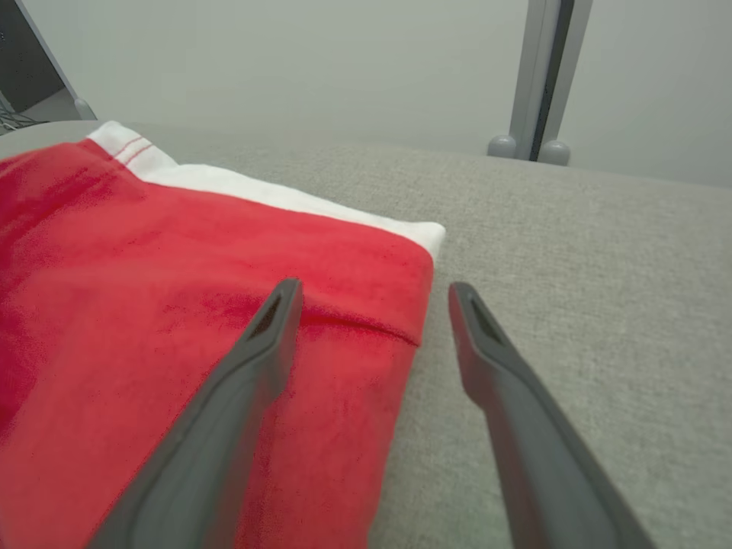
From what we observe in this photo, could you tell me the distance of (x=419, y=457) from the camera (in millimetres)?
121

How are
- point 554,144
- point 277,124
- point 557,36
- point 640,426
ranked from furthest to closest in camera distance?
point 277,124 > point 554,144 > point 557,36 > point 640,426

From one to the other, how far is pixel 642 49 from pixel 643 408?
1.499 ft

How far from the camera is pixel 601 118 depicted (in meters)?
0.460

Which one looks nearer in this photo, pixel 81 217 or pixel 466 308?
pixel 466 308

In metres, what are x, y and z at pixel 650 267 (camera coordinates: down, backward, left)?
(-0.004, -0.172, -0.136)

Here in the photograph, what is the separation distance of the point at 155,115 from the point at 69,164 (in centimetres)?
81.3

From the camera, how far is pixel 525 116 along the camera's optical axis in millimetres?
500

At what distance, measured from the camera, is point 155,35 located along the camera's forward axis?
26.27 inches

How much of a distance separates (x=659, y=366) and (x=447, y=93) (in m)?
0.483

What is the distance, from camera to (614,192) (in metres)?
0.230

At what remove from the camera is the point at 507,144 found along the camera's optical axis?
526mm

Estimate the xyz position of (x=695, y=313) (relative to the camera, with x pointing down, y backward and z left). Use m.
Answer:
(0.016, -0.150, -0.140)

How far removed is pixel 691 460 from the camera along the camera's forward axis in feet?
0.364

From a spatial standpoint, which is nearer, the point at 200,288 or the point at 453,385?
the point at 200,288

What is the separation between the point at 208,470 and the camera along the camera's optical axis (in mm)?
60

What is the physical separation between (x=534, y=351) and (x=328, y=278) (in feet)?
0.280

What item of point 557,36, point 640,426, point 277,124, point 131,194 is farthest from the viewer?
point 277,124

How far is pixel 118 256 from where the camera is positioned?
0.124 m

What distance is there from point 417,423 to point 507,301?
6.9 cm

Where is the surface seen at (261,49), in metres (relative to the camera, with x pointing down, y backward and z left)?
(-0.363, -0.597, 0.169)

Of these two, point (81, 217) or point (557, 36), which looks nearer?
point (81, 217)

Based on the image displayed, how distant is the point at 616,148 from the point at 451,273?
45.1 cm
